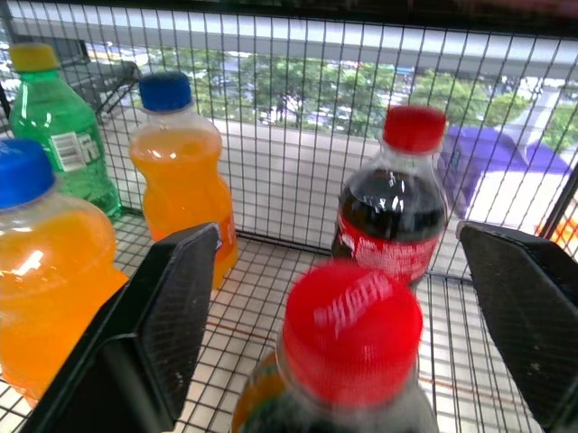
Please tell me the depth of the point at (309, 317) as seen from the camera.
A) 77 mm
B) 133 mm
A
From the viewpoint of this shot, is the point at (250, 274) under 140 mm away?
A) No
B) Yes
A
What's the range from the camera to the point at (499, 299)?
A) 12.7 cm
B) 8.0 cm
B
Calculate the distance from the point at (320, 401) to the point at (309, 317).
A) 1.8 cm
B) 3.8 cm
A
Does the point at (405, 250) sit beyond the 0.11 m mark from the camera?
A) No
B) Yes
B
